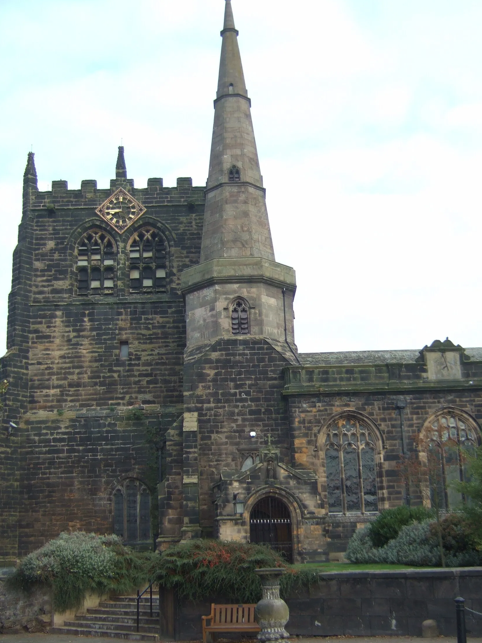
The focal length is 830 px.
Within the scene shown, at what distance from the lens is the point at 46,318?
101ft

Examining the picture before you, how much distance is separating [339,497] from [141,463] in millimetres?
7271

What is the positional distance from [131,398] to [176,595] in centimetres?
1444

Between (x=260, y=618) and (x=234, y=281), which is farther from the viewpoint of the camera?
(x=234, y=281)

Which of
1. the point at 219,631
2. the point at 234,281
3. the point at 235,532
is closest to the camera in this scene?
the point at 219,631

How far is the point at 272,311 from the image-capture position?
89.3 feet

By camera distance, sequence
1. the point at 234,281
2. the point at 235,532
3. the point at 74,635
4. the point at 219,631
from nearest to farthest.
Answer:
the point at 219,631
the point at 74,635
the point at 235,532
the point at 234,281

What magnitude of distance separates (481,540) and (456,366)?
10237 millimetres

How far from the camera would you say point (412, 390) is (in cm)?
2537

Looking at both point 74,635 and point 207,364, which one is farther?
point 207,364

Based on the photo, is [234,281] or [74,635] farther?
[234,281]

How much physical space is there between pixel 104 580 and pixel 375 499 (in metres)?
8.89

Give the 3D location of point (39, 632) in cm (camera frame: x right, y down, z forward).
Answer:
(-457, 707, 1867)

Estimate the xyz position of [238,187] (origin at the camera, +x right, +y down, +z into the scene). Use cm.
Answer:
(-10, -474, 2952)

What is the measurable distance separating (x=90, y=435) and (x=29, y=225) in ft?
28.6

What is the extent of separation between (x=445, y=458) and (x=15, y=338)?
15476 mm

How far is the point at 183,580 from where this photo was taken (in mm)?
15519

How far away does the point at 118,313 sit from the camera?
1217 inches

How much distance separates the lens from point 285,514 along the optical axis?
23230 mm

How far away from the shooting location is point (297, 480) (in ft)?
75.3

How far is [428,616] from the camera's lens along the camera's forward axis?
14.2m

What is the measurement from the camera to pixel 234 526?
22.5 meters

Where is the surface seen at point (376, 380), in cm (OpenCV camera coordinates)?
(416, 183, 2559)
